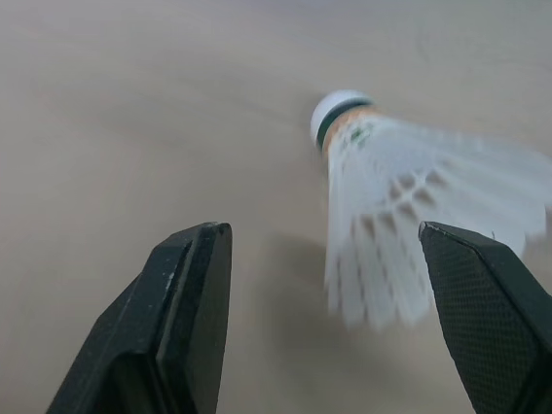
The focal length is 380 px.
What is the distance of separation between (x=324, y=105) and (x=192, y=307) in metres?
0.118

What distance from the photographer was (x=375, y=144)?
0.142 metres

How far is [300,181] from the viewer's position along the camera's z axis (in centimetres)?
14.3

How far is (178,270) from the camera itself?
0.223 feet

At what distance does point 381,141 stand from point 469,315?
0.083 m

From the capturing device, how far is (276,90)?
0.171 meters

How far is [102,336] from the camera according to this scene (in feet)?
0.198

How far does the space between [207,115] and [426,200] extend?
9.3cm

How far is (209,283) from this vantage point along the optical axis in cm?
7.3

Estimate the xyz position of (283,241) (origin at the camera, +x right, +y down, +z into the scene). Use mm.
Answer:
(3, 11, 123)

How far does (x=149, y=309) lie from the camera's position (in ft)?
0.201

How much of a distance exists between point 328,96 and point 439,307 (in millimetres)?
109

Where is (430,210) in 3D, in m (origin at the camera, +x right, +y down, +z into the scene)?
(0.056, 0.001, 0.136)

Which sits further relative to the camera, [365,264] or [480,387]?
[365,264]

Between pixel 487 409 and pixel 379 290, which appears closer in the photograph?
pixel 487 409

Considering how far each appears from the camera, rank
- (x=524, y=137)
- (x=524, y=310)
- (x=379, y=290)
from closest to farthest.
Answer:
1. (x=524, y=310)
2. (x=379, y=290)
3. (x=524, y=137)

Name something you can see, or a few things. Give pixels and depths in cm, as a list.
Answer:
- shuttlecock (404, 209): 13.7 cm

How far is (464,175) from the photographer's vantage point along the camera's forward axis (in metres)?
0.137
